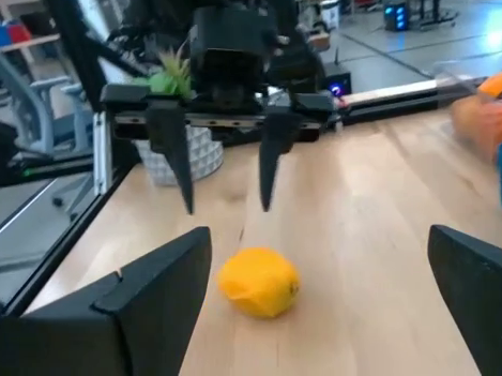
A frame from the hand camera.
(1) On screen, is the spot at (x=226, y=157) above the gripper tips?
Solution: yes
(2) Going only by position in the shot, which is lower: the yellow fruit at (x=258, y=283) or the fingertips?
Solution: the yellow fruit at (x=258, y=283)
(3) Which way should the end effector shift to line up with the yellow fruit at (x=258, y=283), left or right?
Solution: left
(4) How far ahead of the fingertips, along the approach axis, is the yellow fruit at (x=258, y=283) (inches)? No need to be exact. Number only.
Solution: 6
